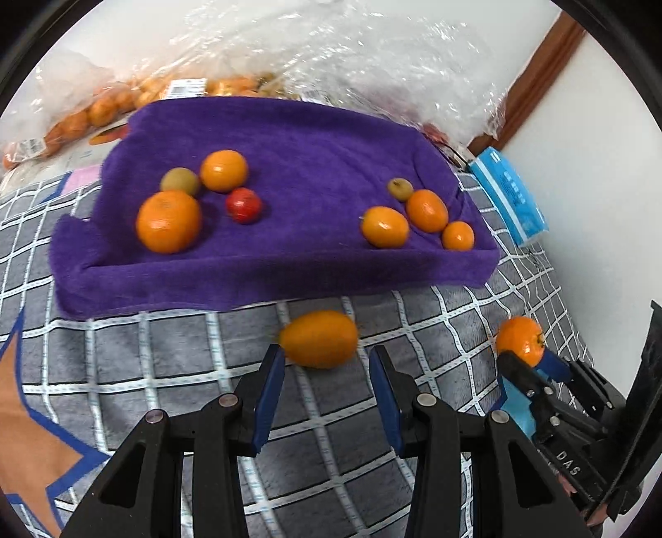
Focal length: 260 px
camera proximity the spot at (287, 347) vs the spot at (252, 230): the spot at (287, 347)
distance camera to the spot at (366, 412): 13.7 cm
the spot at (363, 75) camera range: 22.3 cm
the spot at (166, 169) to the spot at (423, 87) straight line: 30.4 cm
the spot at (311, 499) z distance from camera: 10.1 cm
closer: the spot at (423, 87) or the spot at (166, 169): the spot at (166, 169)
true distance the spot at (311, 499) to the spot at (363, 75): 38.9 cm
